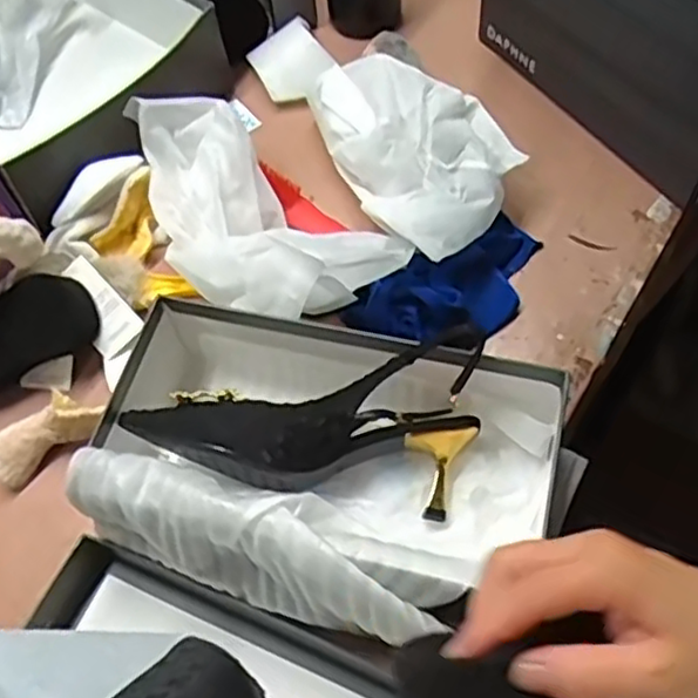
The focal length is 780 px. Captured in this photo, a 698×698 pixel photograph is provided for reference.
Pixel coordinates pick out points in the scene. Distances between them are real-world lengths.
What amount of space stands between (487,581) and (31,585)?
1.230ft

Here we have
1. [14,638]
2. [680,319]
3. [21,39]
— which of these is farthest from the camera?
[680,319]

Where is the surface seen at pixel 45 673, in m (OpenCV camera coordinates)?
(-0.125, 0.134, 0.320)

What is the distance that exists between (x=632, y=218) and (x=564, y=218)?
58 millimetres

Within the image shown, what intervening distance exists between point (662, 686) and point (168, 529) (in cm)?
28.6

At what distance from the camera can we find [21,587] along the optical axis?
564 millimetres

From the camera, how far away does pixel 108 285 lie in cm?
63.0

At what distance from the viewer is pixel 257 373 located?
60.8 centimetres

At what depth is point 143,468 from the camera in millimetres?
486

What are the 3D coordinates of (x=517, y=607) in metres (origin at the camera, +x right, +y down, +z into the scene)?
(0.071, 0.108, 0.324)

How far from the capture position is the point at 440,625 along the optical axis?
45.0 cm

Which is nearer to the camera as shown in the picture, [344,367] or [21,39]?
[344,367]

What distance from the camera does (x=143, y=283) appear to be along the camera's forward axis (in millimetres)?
653

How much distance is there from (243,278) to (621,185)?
369 millimetres

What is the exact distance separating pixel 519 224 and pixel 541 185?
0.047m

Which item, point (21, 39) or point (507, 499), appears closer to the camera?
point (507, 499)

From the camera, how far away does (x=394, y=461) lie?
1.873 ft

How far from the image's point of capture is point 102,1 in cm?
84.4

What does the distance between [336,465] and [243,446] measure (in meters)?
0.077

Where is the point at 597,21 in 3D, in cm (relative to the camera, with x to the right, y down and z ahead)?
(20.2, -26.6, 63.1)

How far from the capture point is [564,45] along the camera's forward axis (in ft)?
2.232

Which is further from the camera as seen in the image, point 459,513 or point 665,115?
point 665,115

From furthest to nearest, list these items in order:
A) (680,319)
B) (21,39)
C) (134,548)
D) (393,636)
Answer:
(680,319), (21,39), (134,548), (393,636)
